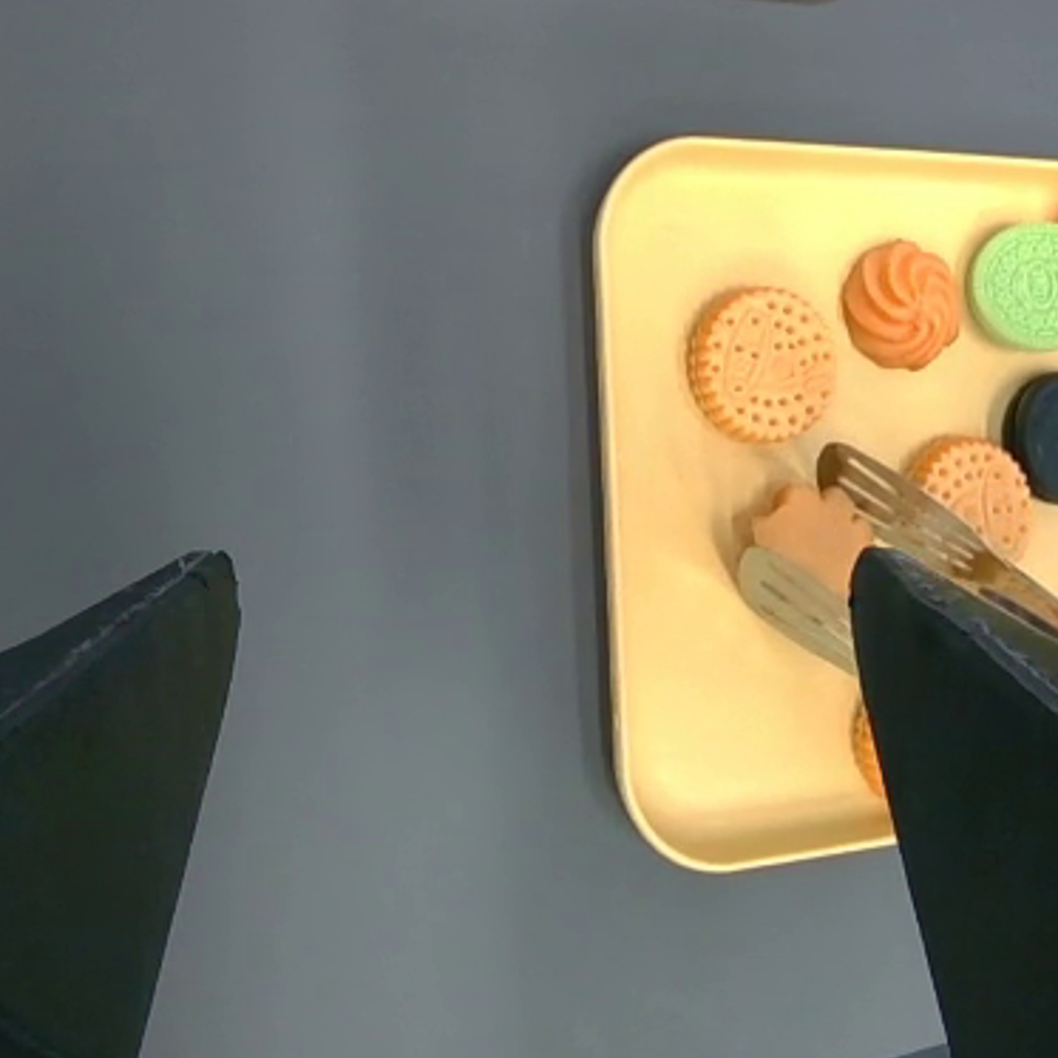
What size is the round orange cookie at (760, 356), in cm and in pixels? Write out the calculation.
Actual size ≈ 4.6 cm
Endpoints: (745, 294), (781, 440)
Size in the image = √((781 - 745)² + (440 - 294)²) = 150 px
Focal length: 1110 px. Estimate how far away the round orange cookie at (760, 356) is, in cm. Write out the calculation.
Depth = focal length × actual size / size in the image = 1110 × 4.6 / 150 = 34.0 cm
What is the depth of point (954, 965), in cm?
11.0
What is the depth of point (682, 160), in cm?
34.2
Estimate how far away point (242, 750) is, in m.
0.300
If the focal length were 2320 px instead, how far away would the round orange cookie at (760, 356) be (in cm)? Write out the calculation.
Depth = focal length × actual size / size in the image = 2320 × 4.6 / 150 = 71.1 cm
